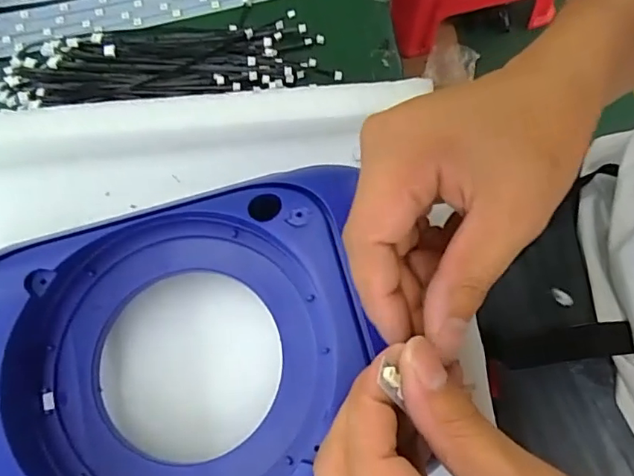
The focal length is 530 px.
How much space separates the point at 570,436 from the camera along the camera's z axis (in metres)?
0.40

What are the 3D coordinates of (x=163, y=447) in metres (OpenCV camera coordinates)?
(-0.083, 0.114, 0.293)

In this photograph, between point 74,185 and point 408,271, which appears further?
point 74,185

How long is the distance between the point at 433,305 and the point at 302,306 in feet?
0.29

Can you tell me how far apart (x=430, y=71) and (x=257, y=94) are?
3.124ft

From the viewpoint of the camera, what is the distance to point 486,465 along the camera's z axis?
172mm

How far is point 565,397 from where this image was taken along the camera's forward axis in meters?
0.41

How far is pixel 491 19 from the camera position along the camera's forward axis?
47.02 inches

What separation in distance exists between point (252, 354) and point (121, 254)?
9.2 cm

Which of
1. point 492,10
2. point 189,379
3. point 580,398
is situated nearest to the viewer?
point 189,379

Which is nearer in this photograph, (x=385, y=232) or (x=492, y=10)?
(x=385, y=232)

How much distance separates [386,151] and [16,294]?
0.19 m

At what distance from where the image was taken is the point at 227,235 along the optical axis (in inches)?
11.14

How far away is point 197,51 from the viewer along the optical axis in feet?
1.18

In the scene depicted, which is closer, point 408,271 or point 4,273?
point 408,271

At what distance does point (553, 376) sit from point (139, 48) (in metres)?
0.40

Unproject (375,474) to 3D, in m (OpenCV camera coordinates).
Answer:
(0.018, 0.073, 0.165)

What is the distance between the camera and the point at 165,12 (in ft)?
1.25

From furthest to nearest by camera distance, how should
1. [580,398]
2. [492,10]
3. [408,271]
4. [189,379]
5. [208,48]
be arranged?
[492,10]
[580,398]
[208,48]
[189,379]
[408,271]

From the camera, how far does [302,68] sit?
35.3cm

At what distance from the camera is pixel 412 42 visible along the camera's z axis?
1.18 m

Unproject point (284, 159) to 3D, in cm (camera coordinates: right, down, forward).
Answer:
(-2.0, -4.8, 32.6)

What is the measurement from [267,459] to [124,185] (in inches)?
7.18
